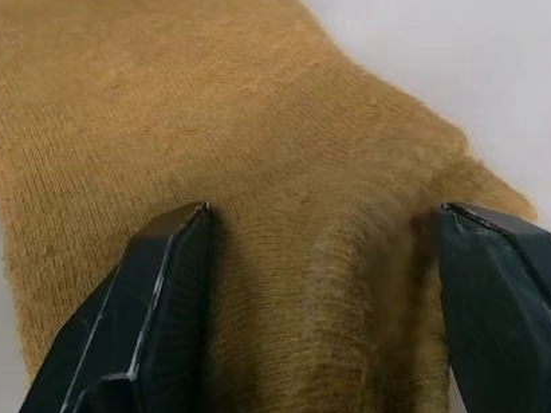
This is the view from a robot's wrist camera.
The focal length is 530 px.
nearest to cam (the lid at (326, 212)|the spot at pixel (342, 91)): can't see any lid
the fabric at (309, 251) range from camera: 0.09 meters
